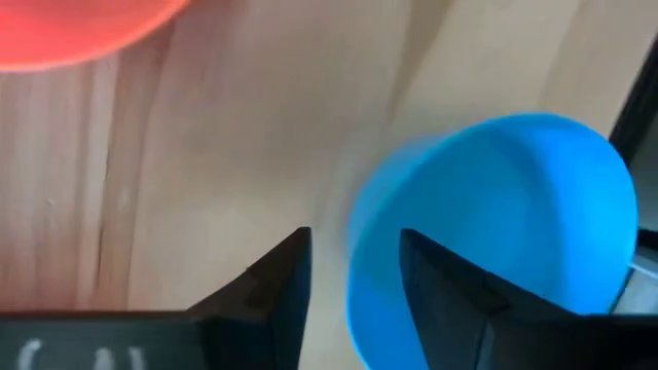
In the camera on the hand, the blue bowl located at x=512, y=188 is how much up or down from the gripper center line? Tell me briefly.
It's 0.5 cm up.
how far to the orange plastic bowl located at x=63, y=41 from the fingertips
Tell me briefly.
10.5 cm in a straight line.
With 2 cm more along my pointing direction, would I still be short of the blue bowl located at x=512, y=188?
Yes.
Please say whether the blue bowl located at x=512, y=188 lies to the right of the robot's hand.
Yes.
